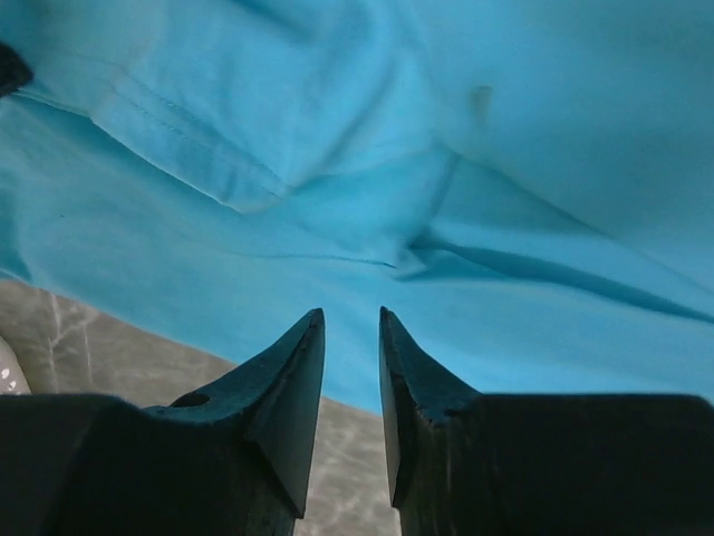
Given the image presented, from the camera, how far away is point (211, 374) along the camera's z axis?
27.4 centimetres

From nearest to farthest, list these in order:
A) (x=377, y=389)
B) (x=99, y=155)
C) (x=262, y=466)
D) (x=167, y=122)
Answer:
(x=262, y=466), (x=167, y=122), (x=99, y=155), (x=377, y=389)

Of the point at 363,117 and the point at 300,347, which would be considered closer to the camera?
the point at 300,347

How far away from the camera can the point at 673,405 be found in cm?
3.4

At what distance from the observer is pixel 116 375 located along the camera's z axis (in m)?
0.297

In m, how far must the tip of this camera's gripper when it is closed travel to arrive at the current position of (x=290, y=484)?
0.065

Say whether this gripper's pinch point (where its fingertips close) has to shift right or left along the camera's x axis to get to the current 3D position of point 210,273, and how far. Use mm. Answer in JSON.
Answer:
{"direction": "left", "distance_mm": 75}

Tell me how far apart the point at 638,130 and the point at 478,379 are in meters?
0.132

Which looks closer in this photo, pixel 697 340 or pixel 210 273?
pixel 697 340

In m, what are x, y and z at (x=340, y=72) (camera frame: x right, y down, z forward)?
(-0.009, -0.071, 0.159)

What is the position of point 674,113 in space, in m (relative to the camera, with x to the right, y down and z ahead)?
(0.104, -0.051, 0.146)

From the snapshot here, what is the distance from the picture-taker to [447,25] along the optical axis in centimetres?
14.6

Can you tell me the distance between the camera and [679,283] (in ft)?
0.575

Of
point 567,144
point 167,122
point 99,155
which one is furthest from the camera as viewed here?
point 99,155

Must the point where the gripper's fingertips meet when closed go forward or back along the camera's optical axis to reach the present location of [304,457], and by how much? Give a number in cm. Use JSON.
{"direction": "back", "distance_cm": 4.0}

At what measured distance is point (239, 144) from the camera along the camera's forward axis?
0.180m

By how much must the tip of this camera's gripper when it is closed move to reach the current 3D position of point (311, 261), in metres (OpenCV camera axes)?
(-0.020, -0.020, 0.059)

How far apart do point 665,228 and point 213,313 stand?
21.6 centimetres

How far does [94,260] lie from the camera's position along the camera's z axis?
0.810 ft

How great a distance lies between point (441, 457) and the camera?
4.8 cm

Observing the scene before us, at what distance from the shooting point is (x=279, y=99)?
0.166 metres

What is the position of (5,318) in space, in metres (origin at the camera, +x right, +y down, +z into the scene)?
(-0.244, 0.036, 0.293)

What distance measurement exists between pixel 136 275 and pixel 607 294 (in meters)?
0.236

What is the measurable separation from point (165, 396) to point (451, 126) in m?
0.256

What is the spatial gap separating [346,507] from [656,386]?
220mm

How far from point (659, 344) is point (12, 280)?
1.185 feet

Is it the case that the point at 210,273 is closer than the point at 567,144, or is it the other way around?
the point at 567,144
